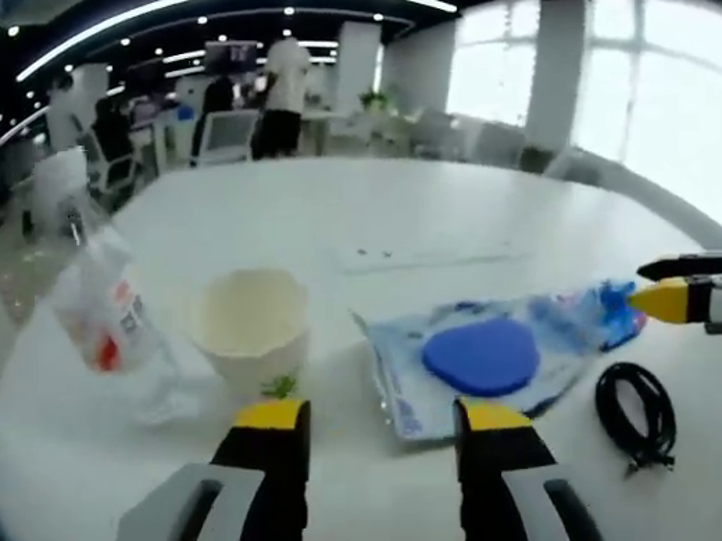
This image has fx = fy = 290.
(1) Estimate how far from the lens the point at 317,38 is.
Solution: Roughly 451.4 centimetres.
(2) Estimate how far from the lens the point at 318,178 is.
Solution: Roughly 64.0 centimetres.
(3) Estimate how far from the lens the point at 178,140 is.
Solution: Roughly 367.4 centimetres.
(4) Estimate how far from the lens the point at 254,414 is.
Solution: Roughly 9.3 centimetres.
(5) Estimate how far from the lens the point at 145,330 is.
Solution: Roughly 12.9 centimetres.
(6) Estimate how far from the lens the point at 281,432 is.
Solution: Roughly 8.3 centimetres.
